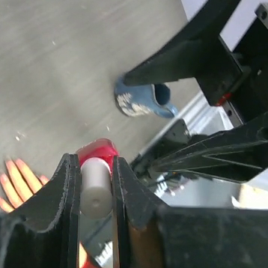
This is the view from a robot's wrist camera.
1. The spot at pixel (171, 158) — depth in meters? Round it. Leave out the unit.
0.22
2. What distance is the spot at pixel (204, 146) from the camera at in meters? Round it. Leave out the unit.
0.21
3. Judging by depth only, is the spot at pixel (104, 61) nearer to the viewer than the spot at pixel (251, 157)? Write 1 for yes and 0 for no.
0
